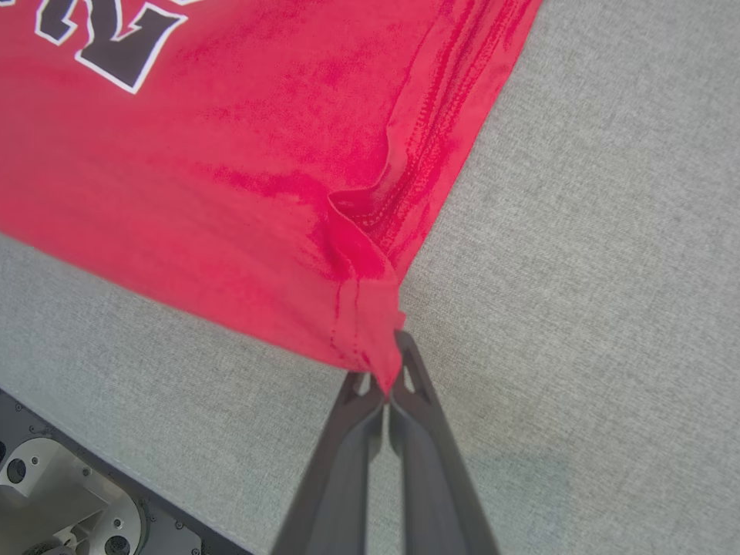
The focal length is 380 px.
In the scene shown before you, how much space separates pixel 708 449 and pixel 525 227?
118mm

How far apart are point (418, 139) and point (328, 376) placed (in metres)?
0.103

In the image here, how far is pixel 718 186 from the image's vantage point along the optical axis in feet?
0.511

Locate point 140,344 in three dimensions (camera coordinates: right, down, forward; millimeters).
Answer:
(-102, 30, 170)

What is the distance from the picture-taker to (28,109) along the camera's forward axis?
0.541 feet

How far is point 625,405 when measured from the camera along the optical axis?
0.148 metres

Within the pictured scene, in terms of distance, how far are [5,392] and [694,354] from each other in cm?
31.5

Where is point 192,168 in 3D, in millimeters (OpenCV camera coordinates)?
(-71, -43, 158)

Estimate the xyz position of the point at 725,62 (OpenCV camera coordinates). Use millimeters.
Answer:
(157, -95, 166)

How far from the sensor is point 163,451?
0.164 m

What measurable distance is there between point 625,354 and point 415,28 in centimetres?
16.0

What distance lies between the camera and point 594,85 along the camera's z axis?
164 millimetres

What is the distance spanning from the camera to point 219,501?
6.26 inches

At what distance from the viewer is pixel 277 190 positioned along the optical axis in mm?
156

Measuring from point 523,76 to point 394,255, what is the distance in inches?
3.75

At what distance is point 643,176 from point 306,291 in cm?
14.5

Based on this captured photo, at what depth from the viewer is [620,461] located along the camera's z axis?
0.146 m

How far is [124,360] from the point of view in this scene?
0.170 metres
